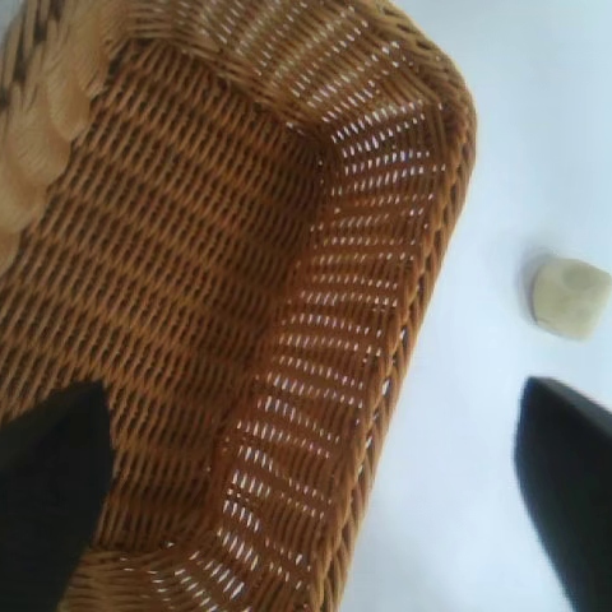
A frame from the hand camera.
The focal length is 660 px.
The pastry lies at roughly 482 millimetres from the camera.
To fit around the pastry, the fingers should spread 54 millimetres.
